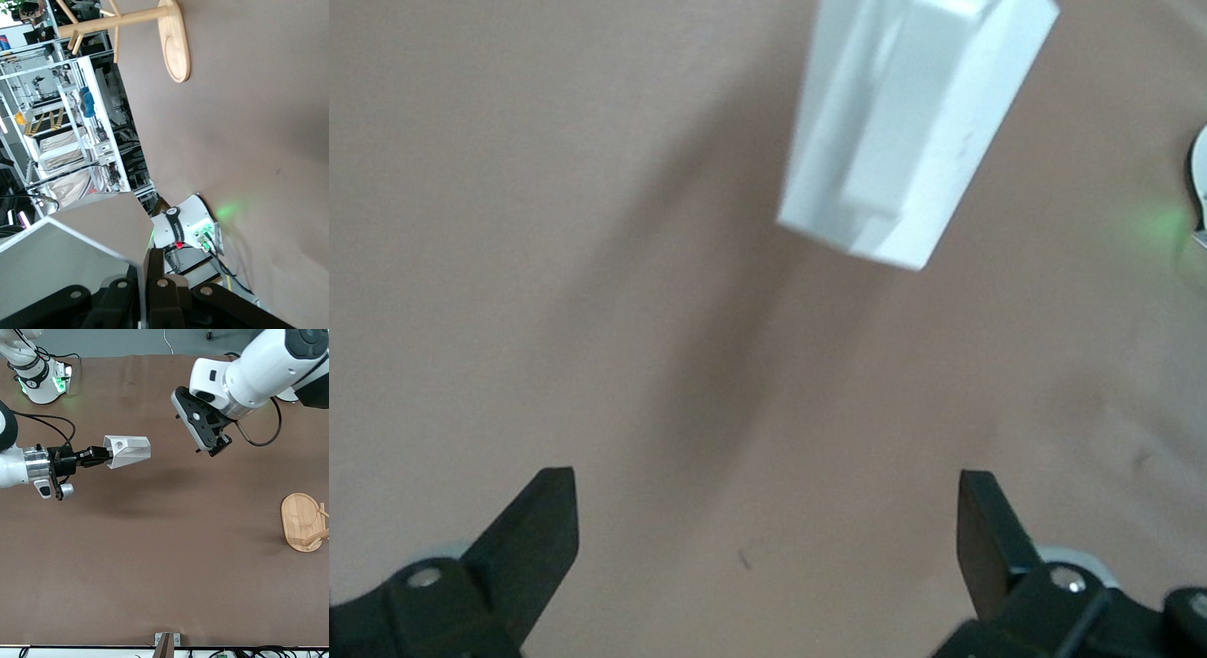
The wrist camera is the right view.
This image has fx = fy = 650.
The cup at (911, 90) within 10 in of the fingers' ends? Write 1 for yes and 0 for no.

1

